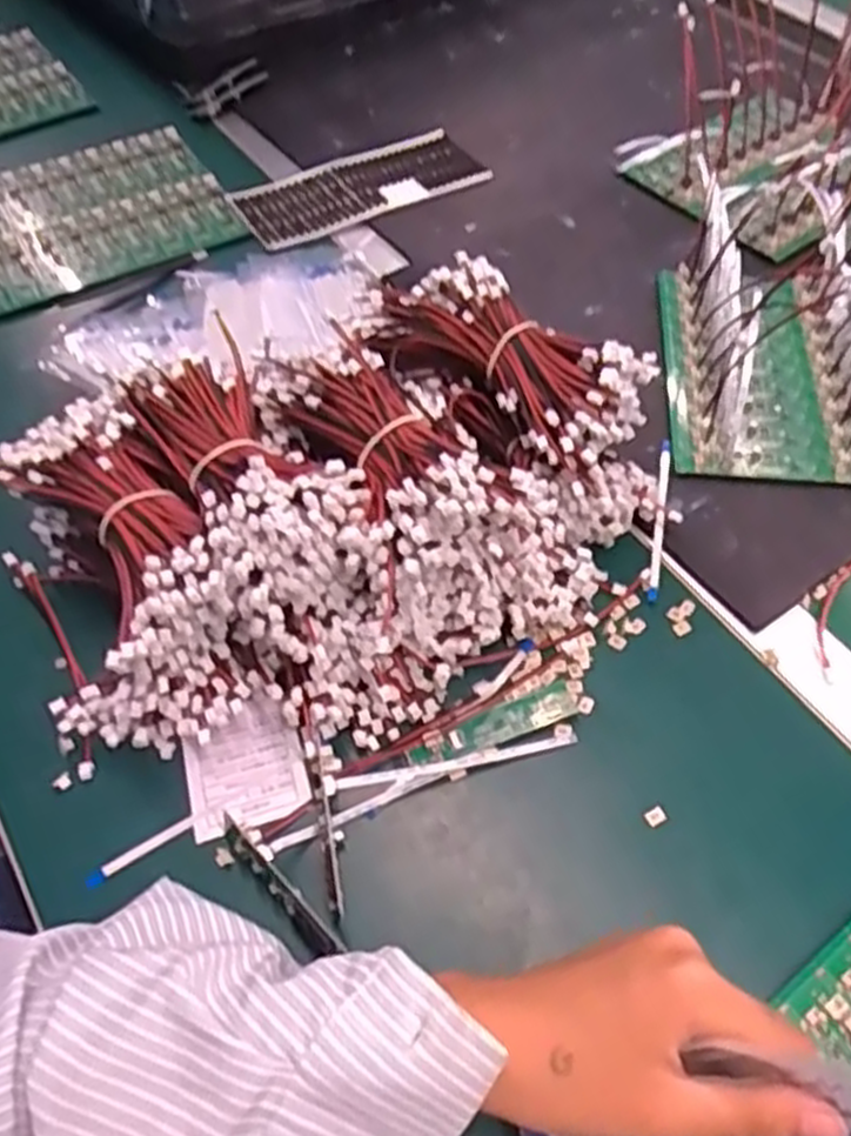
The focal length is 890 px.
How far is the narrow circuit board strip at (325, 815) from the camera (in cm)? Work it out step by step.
Edge pixels: (306, 704), (342, 923)
Real span ≈ 10.2 cm
Span in pixels = sqrt((342 - 306)^2 + (923 - 704)^2) = 222 px
Depth = focal length * real span / span in pixels = 890 * 10.2 / 222 = 40.9 cm
